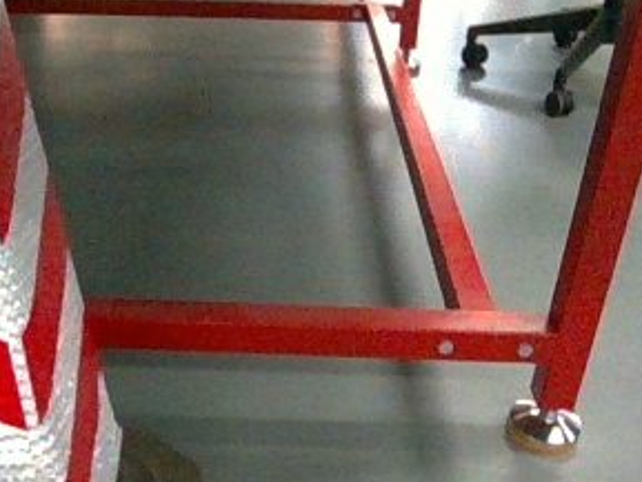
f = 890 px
Say which is more distant from the camera: the spot at <47, 420> or the spot at <500, 445>.
the spot at <500, 445>

Say which is more distant from the camera: the spot at <600, 187> or the spot at <18, 260>.
the spot at <600, 187>

Say which is more distant from the camera: the spot at <16, 192> or the spot at <447, 432>.
the spot at <447, 432>

Estimate depth: the spot at <27, 329>.
21.6 inches

Distance, the spot at <27, 329> to the spot at <18, 260>?
1.7 inches

